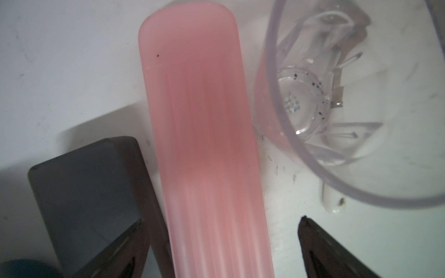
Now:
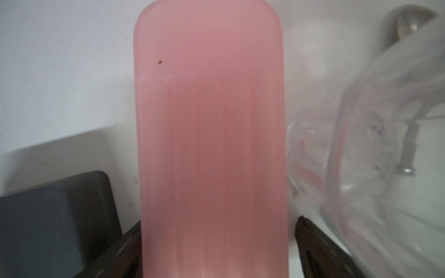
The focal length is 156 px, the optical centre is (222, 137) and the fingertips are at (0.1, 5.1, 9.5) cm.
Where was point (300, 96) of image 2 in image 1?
[256, 69]
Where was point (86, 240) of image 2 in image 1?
[131, 177]
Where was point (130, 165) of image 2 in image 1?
[150, 131]
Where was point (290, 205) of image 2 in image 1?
[258, 144]
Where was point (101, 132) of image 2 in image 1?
[128, 109]
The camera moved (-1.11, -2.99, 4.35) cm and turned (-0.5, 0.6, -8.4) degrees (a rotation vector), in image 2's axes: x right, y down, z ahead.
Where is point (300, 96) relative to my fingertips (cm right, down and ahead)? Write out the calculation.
Same point in image 1: (256, 69)
Lens distortion: small
Corrected for the turn = (256, 69) rotated by (0.5, -0.6, 8.4) degrees = (264, 73)
Shift in x = 264 - 300 = -36 px
Pixels from centre = 264 - 222 = 42 px
Depth = (focal length * move right - pixels from centre * move ahead) / shift = (156 * (-1.11) - 42 * 4.35) / (-36) = (-173.16 - 182.7) / (-36) = -355.86 / (-36) = 9.9 cm
Right of the camera: about 4.9 cm
Down from the camera: about -2.4 cm
From the fingertips = (right, down, depth) - fingertips = (4.9, -2.4, 9.9) - (0.1, 5.1, 9.5) = (4.8, -7.5, 0.4) cm
Would closing now pinch that exact spot? no
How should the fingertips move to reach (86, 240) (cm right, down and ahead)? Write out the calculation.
Same point in image 1: (131, 177)
Lens distortion: small
Corrected for the turn = (131, 177) rotated by (0.5, -0.6, 8.4) degrees = (124, 162)
Shift in y = 162 - 240 = -78 px
Pixels from centre = 162 - 137 = 25 px
Depth = (focal length * move down - pixels from centre * move ahead) / shift = (156 * (-2.99) - 25 * 4.35) / (-78) = (-466.44 - 108.75) / (-78) = -575.19 / (-78) = 7.4 cm
Right of the camera: about -6.5 cm
Down from the camera: about 4.5 cm
From the fingertips = (right, down, depth) - fingertips = (-6.5, 4.5, 7.4) - (0.1, 5.1, 9.5) = (-6.6, -0.6, -2.1) cm
Would closing now pinch that exact spot? no
